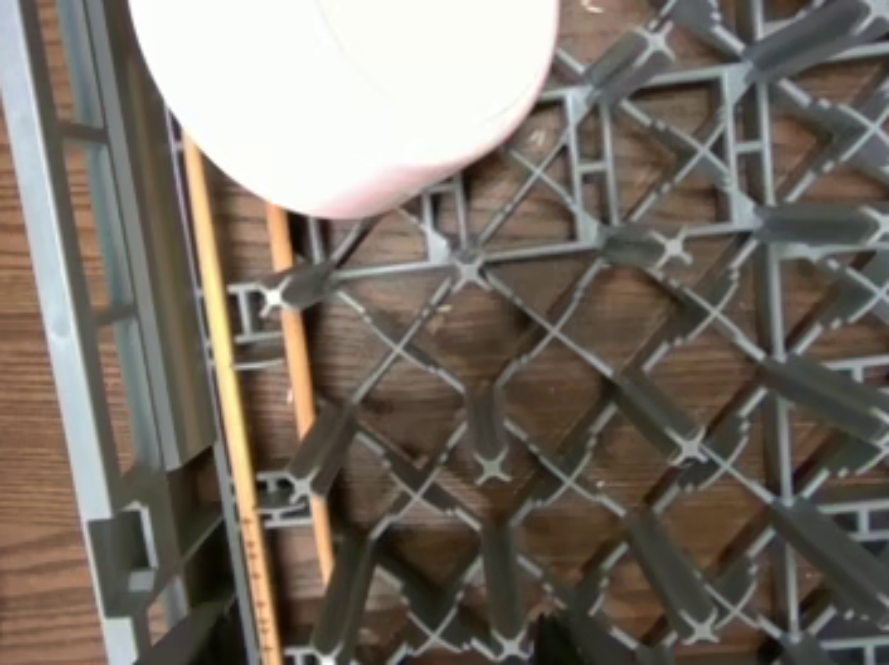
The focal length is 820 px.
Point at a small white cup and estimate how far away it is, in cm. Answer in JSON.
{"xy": [351, 18], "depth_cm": 17.9}
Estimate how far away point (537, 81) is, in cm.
21.5
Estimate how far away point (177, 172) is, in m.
0.29
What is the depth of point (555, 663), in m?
0.09
